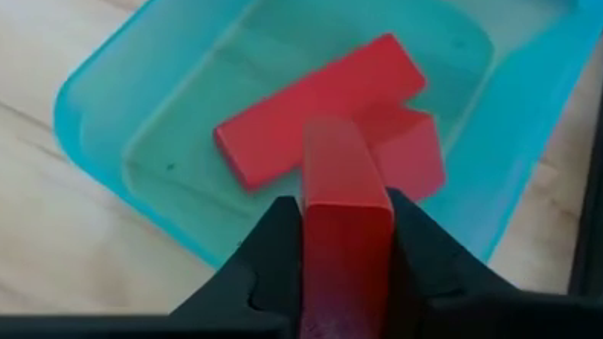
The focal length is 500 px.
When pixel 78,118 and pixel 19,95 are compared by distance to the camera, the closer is pixel 78,118.
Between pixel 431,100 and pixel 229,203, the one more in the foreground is pixel 229,203.
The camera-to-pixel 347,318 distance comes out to 0.084 meters.
